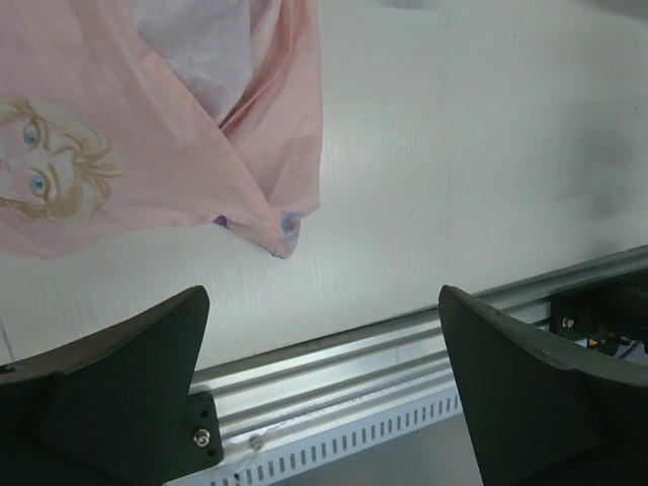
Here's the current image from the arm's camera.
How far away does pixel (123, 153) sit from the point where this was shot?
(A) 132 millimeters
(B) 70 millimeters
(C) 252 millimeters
C
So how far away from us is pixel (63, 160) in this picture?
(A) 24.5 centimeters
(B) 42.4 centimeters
A
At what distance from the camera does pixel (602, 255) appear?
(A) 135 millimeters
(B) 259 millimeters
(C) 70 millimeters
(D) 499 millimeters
D
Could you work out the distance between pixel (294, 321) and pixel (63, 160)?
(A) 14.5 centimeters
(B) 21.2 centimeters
B
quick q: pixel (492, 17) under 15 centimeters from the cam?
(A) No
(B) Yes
A
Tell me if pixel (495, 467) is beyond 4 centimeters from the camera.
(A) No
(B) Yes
B
